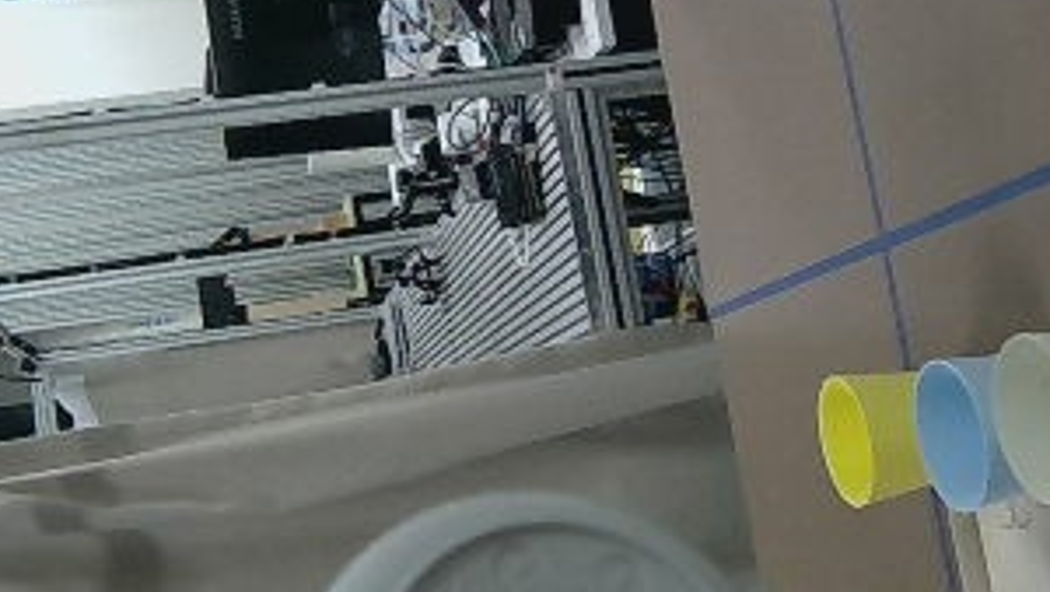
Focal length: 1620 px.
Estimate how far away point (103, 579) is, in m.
1.887
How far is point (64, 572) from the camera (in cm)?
187.6
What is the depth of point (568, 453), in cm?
198.6
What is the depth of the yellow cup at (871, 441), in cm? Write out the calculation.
Actual size ≈ 7.2 cm
Endpoints: (863, 375), (880, 500)
Size in pixels = sqrt((880 - 863)^2 + (500 - 375)^2) = 126 px
Depth = focal length * actual size / size in pixels = 1620 * 7.2 / 126 = 92.6 cm
